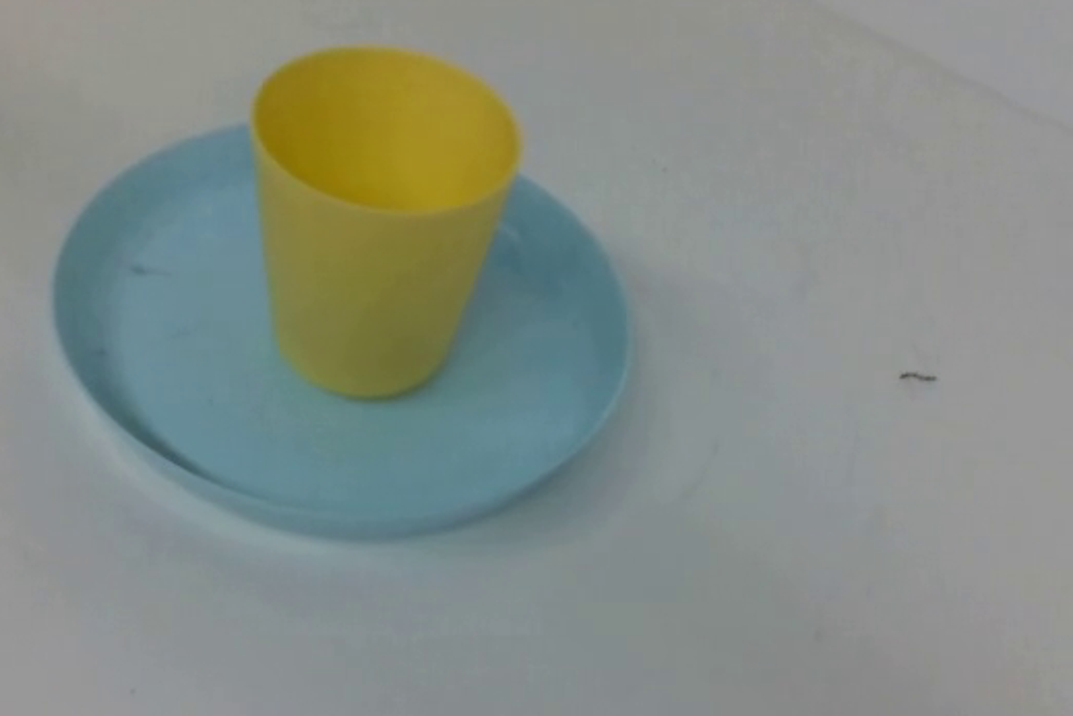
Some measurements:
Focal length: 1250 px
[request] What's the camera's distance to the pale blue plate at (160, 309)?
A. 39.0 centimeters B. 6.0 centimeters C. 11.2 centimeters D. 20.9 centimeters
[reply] A
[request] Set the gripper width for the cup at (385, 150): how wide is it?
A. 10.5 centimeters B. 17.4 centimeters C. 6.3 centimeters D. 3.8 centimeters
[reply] C
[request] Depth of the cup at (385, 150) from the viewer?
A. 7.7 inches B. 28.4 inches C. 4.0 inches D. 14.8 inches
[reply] D
